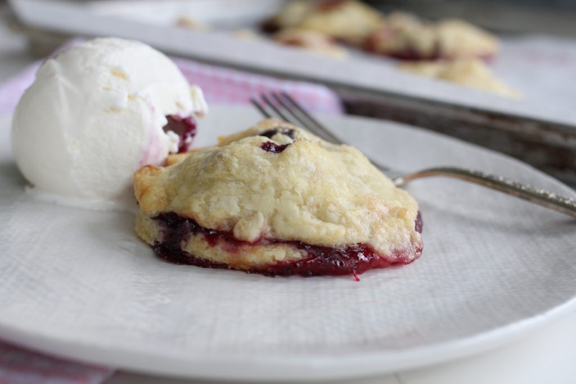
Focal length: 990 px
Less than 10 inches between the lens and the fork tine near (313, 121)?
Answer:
no
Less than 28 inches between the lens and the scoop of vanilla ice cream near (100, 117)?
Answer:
yes
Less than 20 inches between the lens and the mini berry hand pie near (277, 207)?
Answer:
yes
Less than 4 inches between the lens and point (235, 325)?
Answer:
no
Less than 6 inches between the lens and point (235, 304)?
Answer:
no
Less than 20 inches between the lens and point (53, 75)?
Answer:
yes
